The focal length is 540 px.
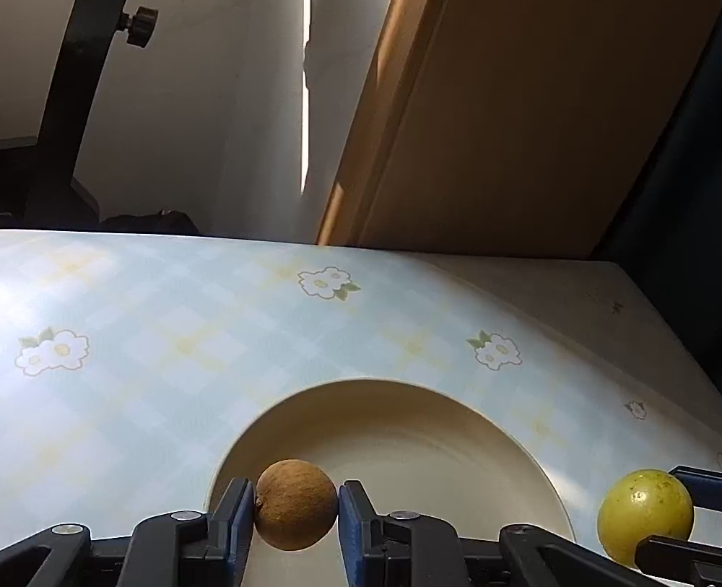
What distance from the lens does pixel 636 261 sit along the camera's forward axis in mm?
609

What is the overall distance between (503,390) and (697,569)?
22.3cm

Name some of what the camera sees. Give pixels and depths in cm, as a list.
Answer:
- plate (419, 424): 30.4 cm
- small brown fruit (296, 505): 13.6 cm
- worktop (29, 396): 25.0 cm

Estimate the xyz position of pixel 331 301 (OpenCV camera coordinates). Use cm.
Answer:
(-2.1, 0.6, 38.9)

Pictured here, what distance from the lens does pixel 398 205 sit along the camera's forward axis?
472mm

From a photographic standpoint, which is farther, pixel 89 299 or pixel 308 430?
pixel 89 299

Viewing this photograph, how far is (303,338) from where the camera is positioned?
0.349 m

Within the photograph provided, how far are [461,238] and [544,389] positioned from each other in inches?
7.30

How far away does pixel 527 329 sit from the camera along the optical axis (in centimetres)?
43.9

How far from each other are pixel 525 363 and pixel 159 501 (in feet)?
0.938

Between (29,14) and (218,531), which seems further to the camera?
(29,14)

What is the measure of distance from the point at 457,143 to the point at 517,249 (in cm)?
16.1

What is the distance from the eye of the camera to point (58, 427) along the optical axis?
0.243 metres

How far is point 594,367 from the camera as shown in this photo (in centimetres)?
43.2

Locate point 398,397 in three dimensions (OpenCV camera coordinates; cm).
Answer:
(2.2, 5.9, 30.3)

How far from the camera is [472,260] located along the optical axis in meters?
0.511

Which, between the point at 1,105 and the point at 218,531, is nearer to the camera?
the point at 218,531

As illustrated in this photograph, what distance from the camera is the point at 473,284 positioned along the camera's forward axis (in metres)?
0.465
